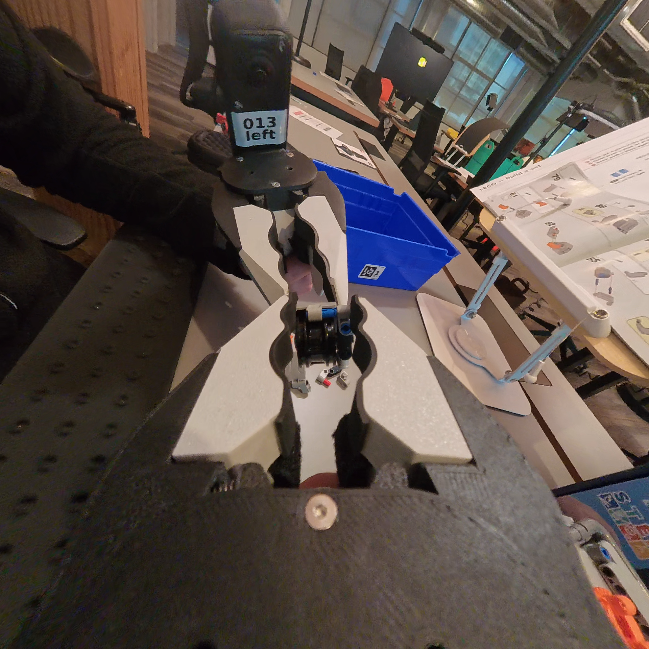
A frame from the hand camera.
Question: Quick one: depth of the spot at pixel x=115, y=321 (inches)? Round it.
Answer: ~9 in.

Question: Next: the spot at pixel x=537, y=14 or the spot at pixel x=3, y=548, which is closer to the camera?
Answer: The spot at pixel x=3, y=548.

Question: Find the distance between the spot at pixel x=296, y=230 and the camera. Report lengths in inches. Round it.
Answer: ~8 in.

Question: Let me know the depth of the spot at pixel x=38, y=597. Report lengths in inches. Round it.
Answer: ~5 in.

Question: is the camera less than 1 in away from the spot at pixel x=441, y=540
Answer yes or no.
Answer: No.

